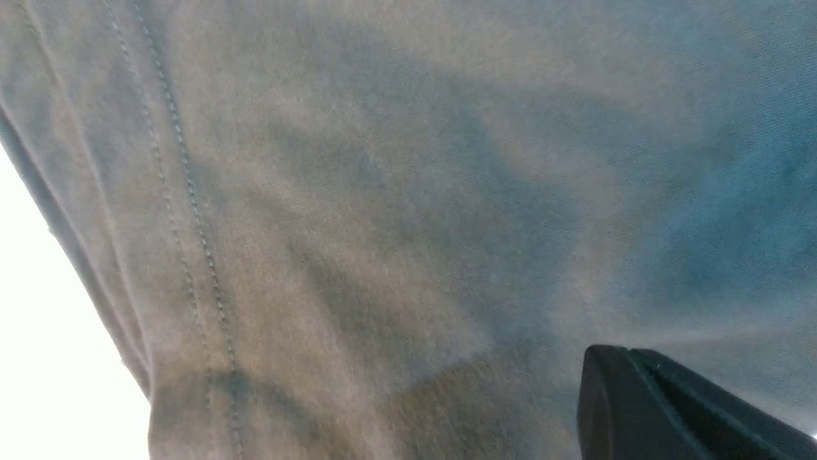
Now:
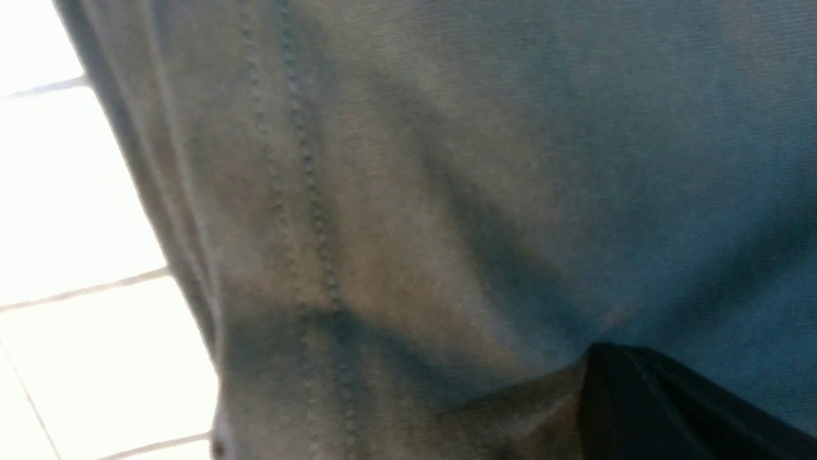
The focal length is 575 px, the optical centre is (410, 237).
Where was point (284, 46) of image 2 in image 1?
[183, 187]
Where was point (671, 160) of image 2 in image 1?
[470, 230]
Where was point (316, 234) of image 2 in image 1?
[218, 311]
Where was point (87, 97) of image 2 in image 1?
[46, 237]
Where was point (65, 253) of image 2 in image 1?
[41, 353]
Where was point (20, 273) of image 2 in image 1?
[8, 372]
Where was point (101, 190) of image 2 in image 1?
[64, 302]
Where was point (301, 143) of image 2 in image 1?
[204, 247]
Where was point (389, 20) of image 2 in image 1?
[256, 160]
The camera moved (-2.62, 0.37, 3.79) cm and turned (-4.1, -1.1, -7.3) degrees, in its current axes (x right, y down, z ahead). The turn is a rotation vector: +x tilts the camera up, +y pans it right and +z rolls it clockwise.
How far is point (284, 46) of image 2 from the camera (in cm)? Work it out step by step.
Match in image 1: (183, 187)
Lens distortion: small
Corrected for the turn = (183, 187) rotated by (4.1, 1.1, 7.3) degrees = (204, 118)
Parallax in x = 204 - 284 = -80 px
Pixels from centre = 204 - 410 = -206 px
Depth = (focal length * move right - pixels from centre * move ahead) / parallax = (575 * (-2.62) - (-206) * 3.79) / (-80) = (-1506.5 - (-780.74)) / (-80) = -725.76 / (-80) = 9.1 cm
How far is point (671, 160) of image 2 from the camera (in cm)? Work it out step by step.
Match in image 1: (470, 230)
Lens distortion: small
Corrected for the turn = (470, 230) rotated by (4.1, 1.1, 7.3) degrees = (484, 197)
Parallax in x = 484 - 671 = -187 px
Pixels from centre = 484 - 410 = 74 px
Depth = (focal length * move right - pixels from centre * move ahead) / parallax = (575 * (-2.62) - 74 * 3.79) / (-187) = (-1506.5 - 280.46) / (-187) = -1786.96 / (-187) = 9.6 cm
